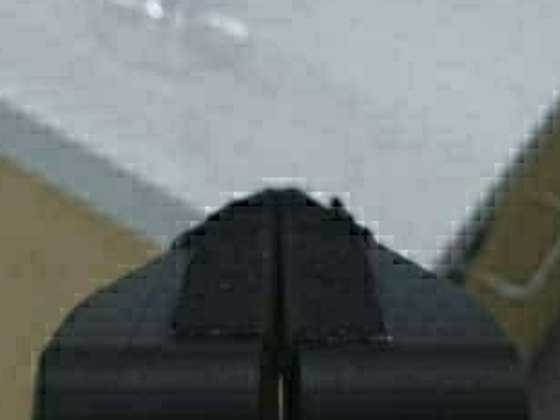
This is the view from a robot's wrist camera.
deeper object, the point at [19, 268] vs the point at [42, 71]	the point at [19, 268]
viewer distance to the point at [301, 142]	49.9 cm
Euclidean distance the point at [42, 71] to the point at [488, 46]	20.6 cm
the point at [276, 58] vs the point at [510, 256] farther	the point at [510, 256]
range to the point at [488, 46]	56.0 cm
